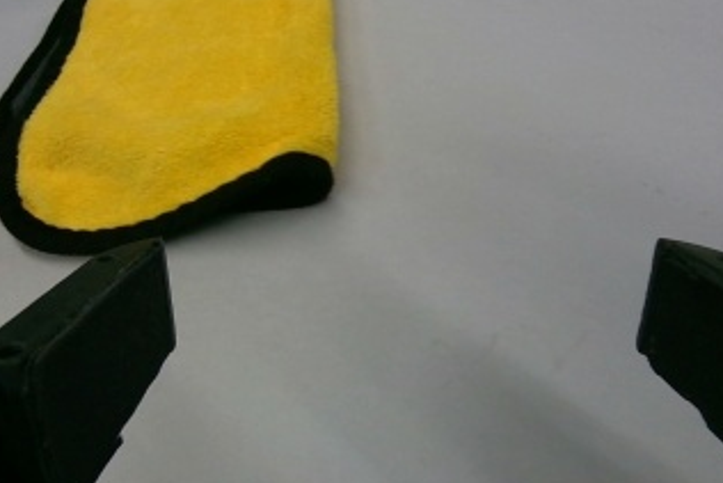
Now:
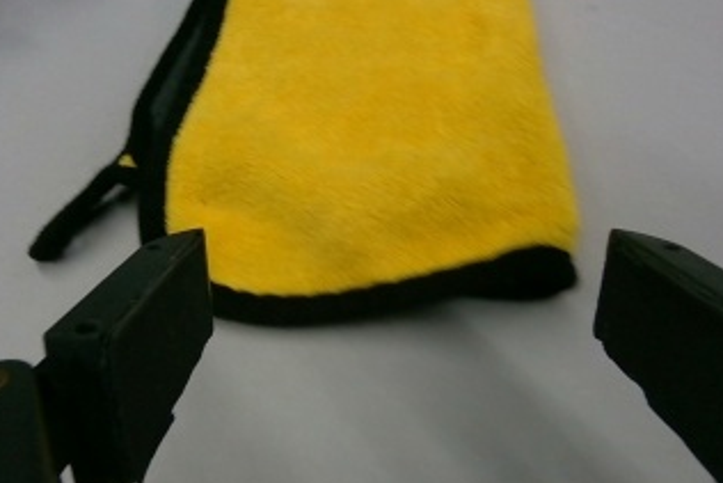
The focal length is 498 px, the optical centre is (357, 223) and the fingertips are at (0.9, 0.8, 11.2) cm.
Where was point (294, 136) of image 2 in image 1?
[126, 108]
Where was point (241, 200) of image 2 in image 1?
[79, 161]
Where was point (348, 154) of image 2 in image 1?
[167, 115]
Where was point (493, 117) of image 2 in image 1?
[282, 72]
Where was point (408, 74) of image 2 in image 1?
[224, 51]
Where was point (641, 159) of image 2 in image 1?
[410, 92]
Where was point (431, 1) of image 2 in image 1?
out of view
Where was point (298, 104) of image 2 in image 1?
[133, 85]
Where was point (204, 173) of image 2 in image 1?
[48, 144]
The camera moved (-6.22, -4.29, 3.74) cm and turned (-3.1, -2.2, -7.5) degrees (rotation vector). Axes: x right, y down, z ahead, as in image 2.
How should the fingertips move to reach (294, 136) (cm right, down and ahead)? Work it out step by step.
Same point in image 1: (126, 108)
Lens distortion: small
Corrected for the turn = (126, 108) rotated by (3.1, 2.2, 7.5) degrees = (164, 53)
Parallax in x = 164 − 294 = -130 px
Pixels from centre = 164 − 357 = -193 px
Depth = (focal length × move right − pixels from centre × move ahead) / parallax = (498 × (-6.22) − (-193) × 3.74) / (-130) = (-3097.56 − (-721.82)) / (-130) = -2375.74 / (-130) = 18.3 cm
Right of the camera = (x − centre x) × depth / focal length = (294 − 357) × 18.3 / 498 = -2.3 cm
Down from the camera = (y − centre y) × depth / focal length = (136 − 223) × 18.3 / 498 = -3.2 cm
Offset = (right, down, depth) − fingertips = (-2.3, -3.2, 18.3) − (0.9, 0.8, 11.2) = (-3.2, -4.0, 7.1) cm
Is that point where the fingertips would close? no
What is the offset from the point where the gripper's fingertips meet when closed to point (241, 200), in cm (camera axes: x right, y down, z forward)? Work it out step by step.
Same point in image 1: (79, 161)
Lens distortion: small
Corrected for the turn = (79, 161) rotated by (3.1, 2.2, 7.5) degrees = (113, 101)
Parallax in x = 113 − 241 = -128 px
Pixels from centre = 113 − 357 = -244 px
Depth = (focal length × move right − pixels from centre × move ahead) / parallax = (498 × (-6.22) − (-244) × 3.74) / (-128) = (-3097.56 − (-912.56)) / (-128) = -2185 / (-128) = 17.1 cm
Right of the camera = (x − centre x) × depth / focal length = (241 − 357) × 17.1 / 498 = -4.0 cm
Down from the camera = (y − centre y) × depth / focal length = (200 − 223) × 17.1 / 498 = -0.8 cm
Offset = (right, down, depth) − fingertips = (-4.0, -0.8, 17.1) − (0.9, 0.8, 11.2) = (-4.9, -1.6, 5.9) cm
Is that point where the fingertips would close? no
